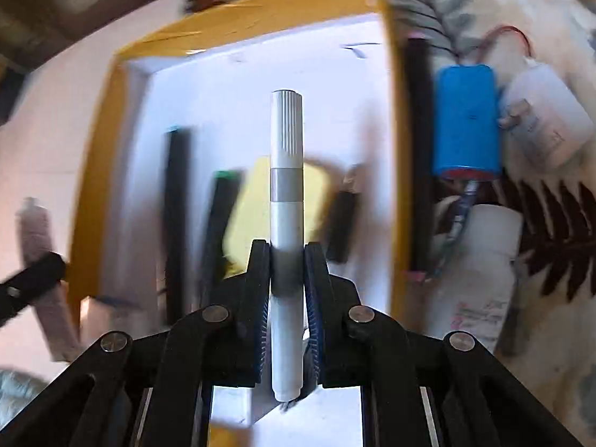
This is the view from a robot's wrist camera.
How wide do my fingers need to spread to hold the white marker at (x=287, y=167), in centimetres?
~1.2 cm
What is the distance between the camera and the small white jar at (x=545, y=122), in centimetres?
~12.2 cm
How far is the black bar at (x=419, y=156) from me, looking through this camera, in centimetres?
~15.9 cm
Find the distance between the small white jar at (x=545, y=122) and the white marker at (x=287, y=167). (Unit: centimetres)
~12.8 cm
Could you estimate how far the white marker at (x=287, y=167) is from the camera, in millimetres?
~116 mm
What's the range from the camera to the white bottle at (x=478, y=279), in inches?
~4.7 in
